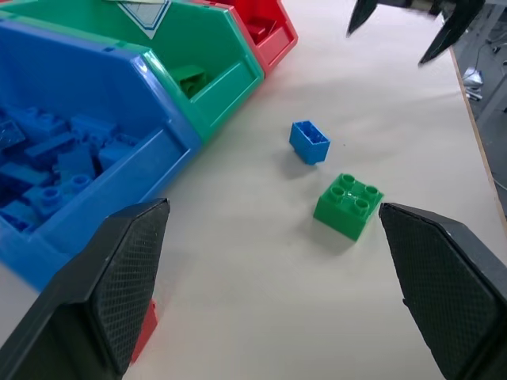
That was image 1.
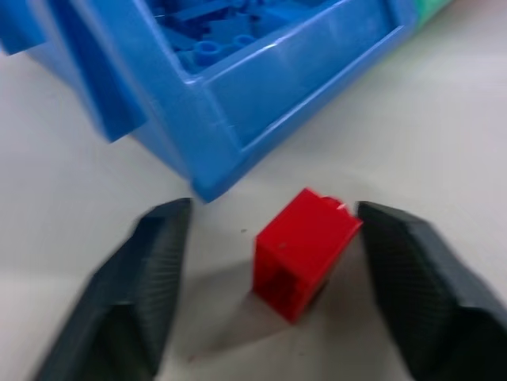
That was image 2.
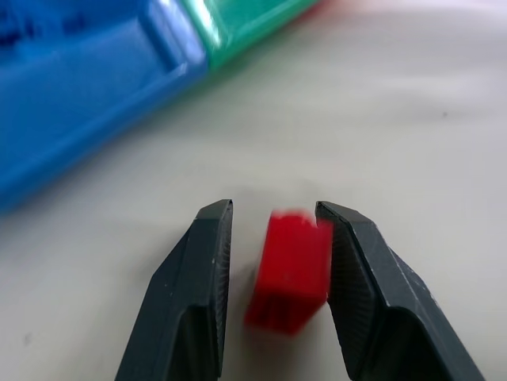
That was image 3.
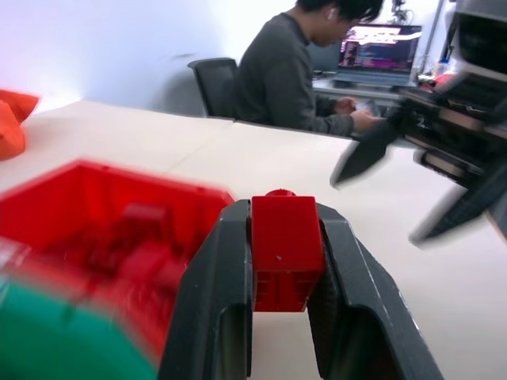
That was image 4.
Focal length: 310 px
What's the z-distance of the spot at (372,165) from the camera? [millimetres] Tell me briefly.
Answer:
Somewhere near 232mm.
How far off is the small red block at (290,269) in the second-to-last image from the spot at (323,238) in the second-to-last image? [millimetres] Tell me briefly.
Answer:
Somewhere around 11mm.
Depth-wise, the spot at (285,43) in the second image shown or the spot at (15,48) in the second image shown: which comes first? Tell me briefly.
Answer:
It looks like the spot at (285,43) in the second image shown is nearer.
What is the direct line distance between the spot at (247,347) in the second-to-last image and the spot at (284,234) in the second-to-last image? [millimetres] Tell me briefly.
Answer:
About 34mm apart.
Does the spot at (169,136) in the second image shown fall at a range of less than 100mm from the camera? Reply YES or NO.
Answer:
YES
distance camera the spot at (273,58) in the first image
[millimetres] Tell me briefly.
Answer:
315mm or so.
